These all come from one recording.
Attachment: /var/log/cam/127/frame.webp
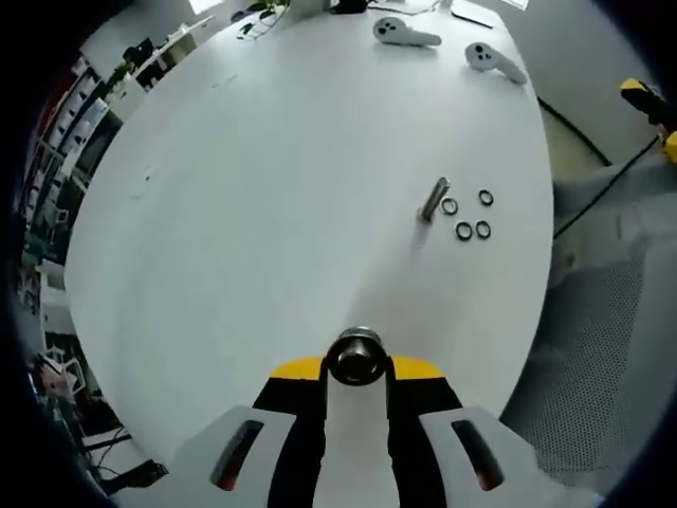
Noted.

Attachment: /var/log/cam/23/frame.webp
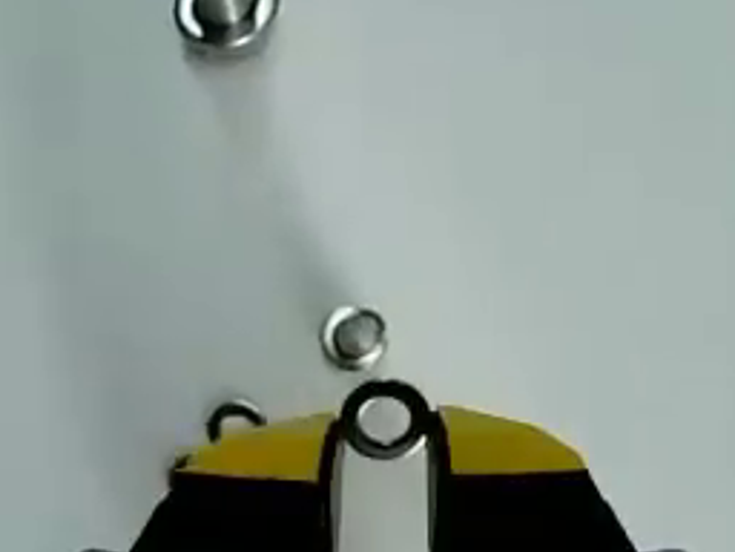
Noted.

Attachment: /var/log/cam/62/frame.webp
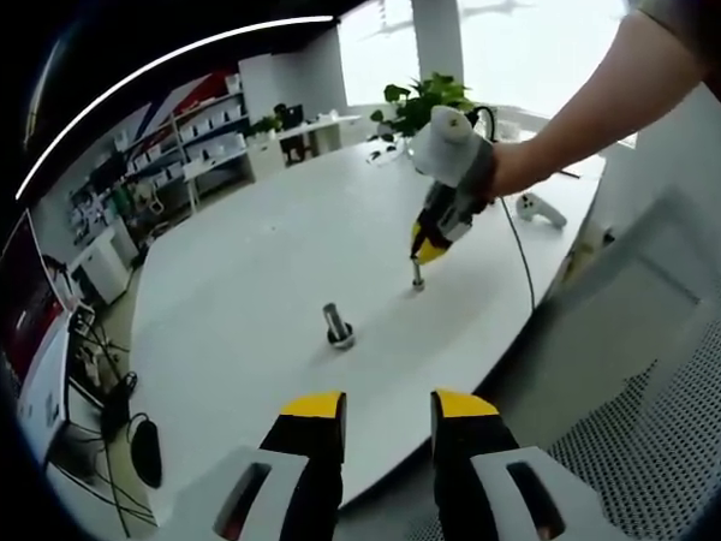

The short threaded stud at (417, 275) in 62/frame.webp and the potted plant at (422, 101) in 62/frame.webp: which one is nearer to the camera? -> short threaded stud
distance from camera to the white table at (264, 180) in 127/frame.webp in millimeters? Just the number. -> 218
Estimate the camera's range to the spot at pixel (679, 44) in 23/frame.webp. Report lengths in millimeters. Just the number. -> 219
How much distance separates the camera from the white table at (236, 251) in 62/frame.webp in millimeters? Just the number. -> 601
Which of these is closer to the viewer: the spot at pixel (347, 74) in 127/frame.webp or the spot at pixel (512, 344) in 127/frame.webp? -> spot at pixel (512, 344) in 127/frame.webp
